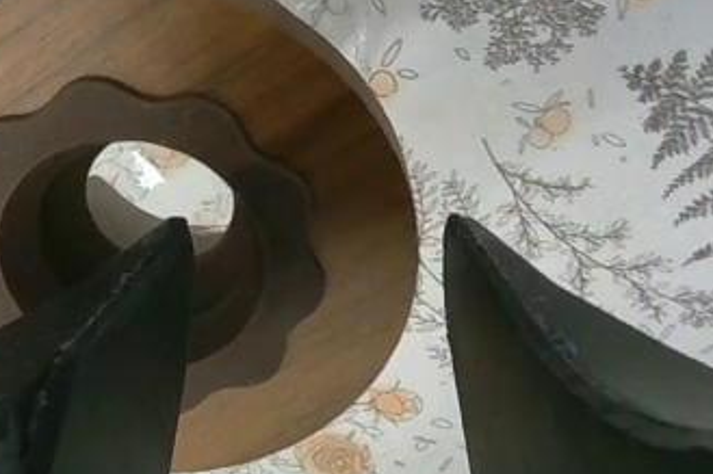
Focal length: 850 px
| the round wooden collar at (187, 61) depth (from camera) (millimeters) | 133 |
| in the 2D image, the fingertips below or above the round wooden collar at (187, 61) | below |
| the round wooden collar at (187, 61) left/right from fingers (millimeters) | left by 19 |
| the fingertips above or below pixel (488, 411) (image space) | above |
